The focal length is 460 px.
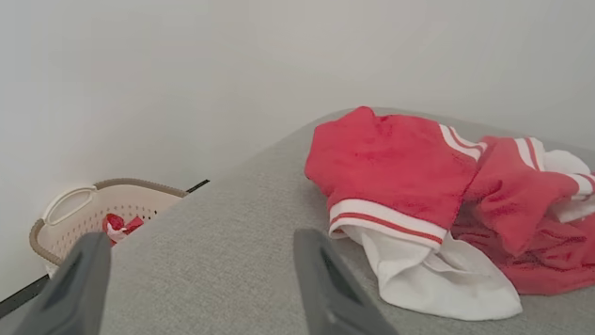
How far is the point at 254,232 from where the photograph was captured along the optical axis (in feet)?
1.177

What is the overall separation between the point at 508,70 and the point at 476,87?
46 mm

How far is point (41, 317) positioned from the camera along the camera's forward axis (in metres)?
0.070

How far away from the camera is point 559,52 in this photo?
0.641 meters

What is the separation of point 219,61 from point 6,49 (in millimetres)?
425

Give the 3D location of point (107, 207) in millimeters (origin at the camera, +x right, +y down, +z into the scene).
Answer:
(-360, 77, 844)

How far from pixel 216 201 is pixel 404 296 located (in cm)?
16.9

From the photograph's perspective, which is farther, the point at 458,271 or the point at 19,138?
the point at 19,138

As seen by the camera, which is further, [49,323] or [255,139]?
[255,139]

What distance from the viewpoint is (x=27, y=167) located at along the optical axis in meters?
0.672

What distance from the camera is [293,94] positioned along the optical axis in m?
0.869

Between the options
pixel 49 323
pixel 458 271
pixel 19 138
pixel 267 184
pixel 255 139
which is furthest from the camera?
pixel 255 139

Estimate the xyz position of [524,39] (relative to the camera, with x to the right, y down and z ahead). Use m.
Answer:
(0.285, -0.163, 0.653)

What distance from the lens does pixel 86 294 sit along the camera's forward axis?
0.075 meters

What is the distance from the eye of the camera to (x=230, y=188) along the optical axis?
41.4 centimetres

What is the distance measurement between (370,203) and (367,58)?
0.503m

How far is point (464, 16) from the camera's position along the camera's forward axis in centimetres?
67.2

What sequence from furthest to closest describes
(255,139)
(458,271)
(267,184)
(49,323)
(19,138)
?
1. (255,139)
2. (19,138)
3. (267,184)
4. (458,271)
5. (49,323)

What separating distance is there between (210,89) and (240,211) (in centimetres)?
64.4

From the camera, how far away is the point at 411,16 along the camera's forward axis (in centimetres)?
70.7

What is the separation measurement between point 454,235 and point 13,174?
2.070ft

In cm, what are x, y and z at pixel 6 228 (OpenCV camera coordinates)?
(-46.1, 9.8, 67.3)
